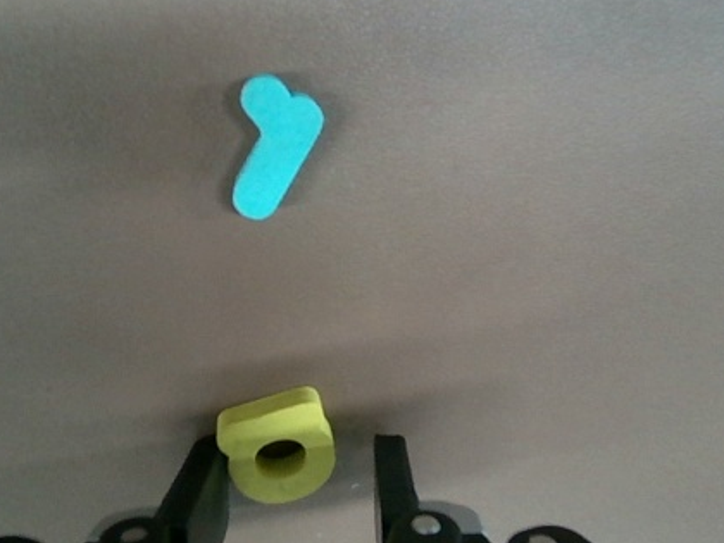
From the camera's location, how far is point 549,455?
0.18 m

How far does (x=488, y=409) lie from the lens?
16.8 cm

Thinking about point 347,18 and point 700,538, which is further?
point 700,538

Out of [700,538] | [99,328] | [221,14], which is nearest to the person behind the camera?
[221,14]

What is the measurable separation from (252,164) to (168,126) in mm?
18

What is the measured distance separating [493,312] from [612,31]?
2.60 inches

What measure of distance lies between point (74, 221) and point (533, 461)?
0.13 m

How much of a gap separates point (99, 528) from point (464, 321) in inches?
3.95

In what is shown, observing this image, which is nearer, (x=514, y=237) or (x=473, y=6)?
(x=473, y=6)

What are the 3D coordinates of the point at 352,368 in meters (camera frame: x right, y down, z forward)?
(-0.002, 0.022, 0.156)

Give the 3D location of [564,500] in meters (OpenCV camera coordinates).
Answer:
(0.054, 0.061, 0.184)

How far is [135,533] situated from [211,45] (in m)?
0.09

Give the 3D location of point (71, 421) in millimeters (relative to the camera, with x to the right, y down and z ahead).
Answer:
(-65, 33, 149)

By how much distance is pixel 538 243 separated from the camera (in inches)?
5.96

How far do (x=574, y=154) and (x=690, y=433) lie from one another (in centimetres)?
8.8

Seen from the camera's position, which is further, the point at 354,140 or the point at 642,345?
the point at 642,345

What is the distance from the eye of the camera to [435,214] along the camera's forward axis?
0.14 m

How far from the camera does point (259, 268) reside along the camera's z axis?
0.14 metres

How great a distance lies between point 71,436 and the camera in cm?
15.1

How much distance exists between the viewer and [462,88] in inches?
5.29

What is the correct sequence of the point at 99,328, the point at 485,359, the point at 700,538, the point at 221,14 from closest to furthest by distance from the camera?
the point at 221,14 < the point at 99,328 < the point at 485,359 < the point at 700,538

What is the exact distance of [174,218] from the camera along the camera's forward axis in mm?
135

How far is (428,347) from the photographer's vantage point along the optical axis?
0.16 metres
